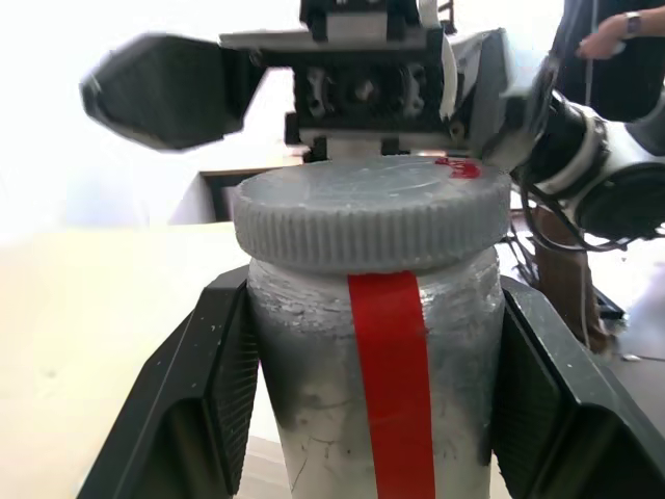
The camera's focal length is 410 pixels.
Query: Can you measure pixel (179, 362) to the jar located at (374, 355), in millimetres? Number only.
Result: 31
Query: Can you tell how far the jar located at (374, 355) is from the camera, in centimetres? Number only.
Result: 6.2
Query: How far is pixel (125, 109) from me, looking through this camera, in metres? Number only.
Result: 0.094
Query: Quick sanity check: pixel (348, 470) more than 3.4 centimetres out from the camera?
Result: yes
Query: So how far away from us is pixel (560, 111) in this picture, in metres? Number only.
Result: 0.245
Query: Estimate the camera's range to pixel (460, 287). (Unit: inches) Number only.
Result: 2.5
